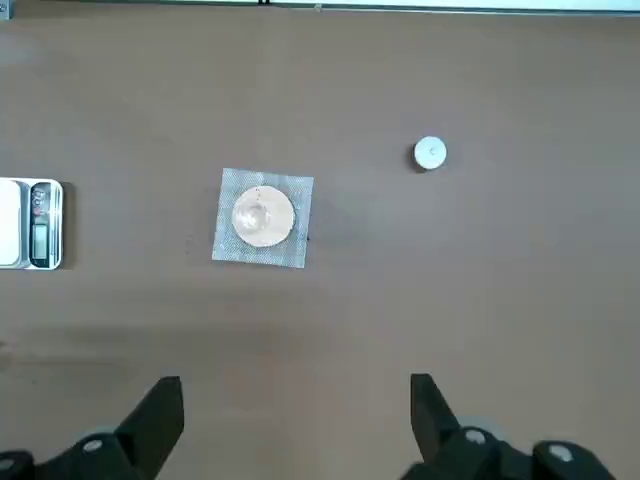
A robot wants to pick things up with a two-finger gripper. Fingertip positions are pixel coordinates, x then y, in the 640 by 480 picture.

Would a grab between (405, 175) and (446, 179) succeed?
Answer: No

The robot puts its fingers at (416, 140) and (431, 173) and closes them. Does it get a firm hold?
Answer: Yes

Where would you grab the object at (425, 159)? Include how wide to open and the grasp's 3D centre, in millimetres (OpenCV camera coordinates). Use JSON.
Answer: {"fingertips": [[414, 138], [438, 172]], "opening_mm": 71, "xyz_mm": [177, -145, 651]}

